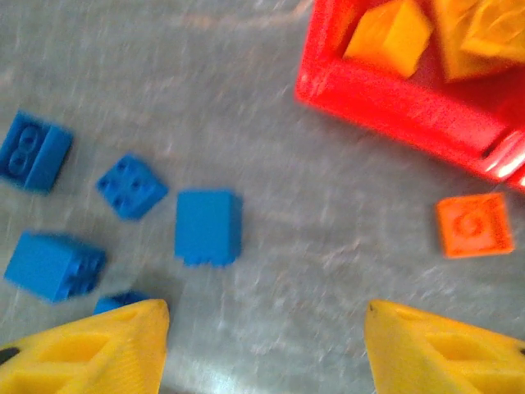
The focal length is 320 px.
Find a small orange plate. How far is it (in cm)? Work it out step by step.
Location: (474, 226)
Edge pixels: (471, 195), (478, 255)
Size in the image = √((478 - 471)² + (255 - 195)²) = 60 px
Real size ≈ 3.3 cm
Distance = focal length × real size / size in the image = 320 × 3.3 / 60 = 17.6 cm
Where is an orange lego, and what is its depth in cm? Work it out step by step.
Location: (389, 41)
Edge pixels: (359, 22), (426, 44)
Size in the image = √((426 - 359)² + (44 - 22)²) = 71 px
Real size ≈ 4.2 cm
Distance = focal length × real size / size in the image = 320 × 4.2 / 71 = 18.9 cm
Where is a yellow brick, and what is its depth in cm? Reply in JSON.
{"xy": [454, 14], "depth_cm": 18.8}
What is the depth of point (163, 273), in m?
0.21
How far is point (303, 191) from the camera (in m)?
0.20
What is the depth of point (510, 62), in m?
0.18
